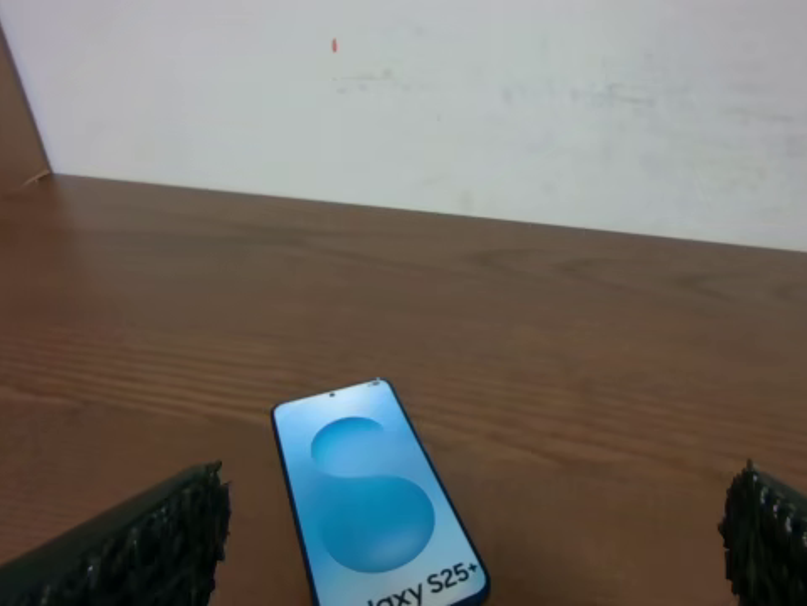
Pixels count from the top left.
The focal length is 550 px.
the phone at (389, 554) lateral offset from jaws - left by 4 cm
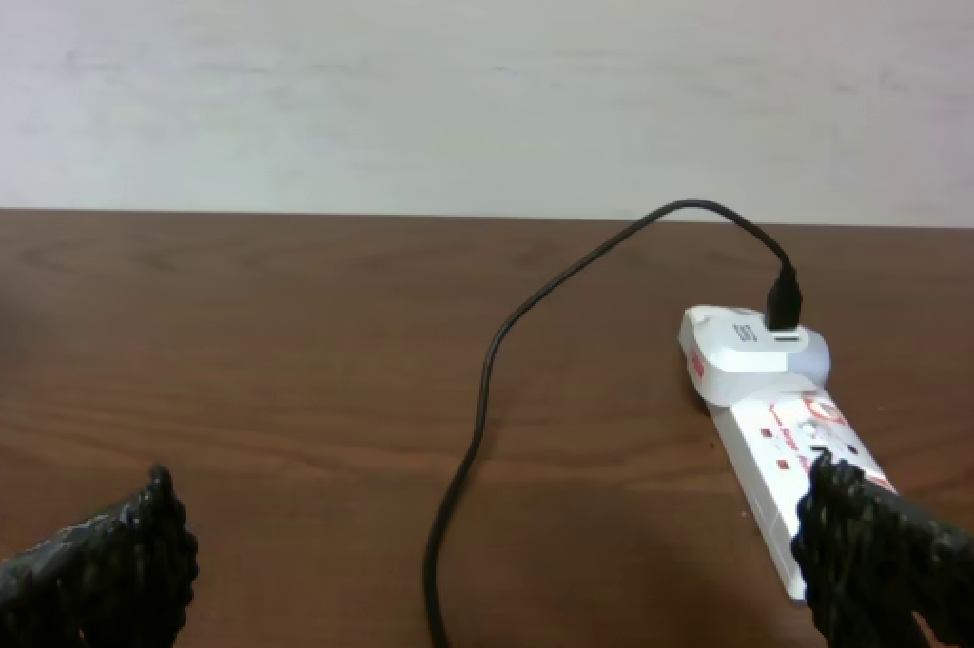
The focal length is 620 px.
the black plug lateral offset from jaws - right by 16 cm
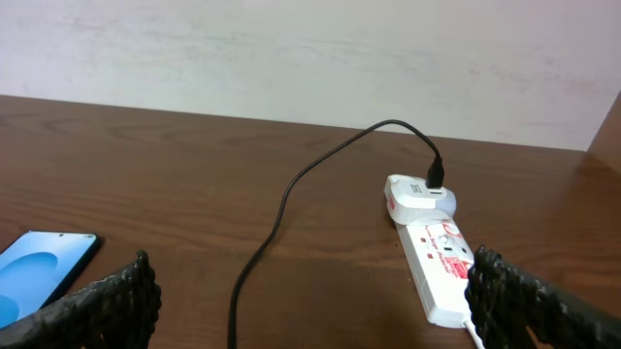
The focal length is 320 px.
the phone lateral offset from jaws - left by 24 cm
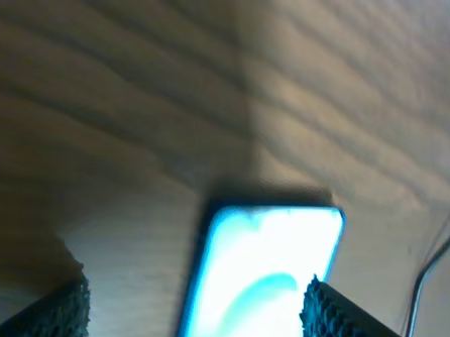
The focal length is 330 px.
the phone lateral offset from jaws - right by 3 cm
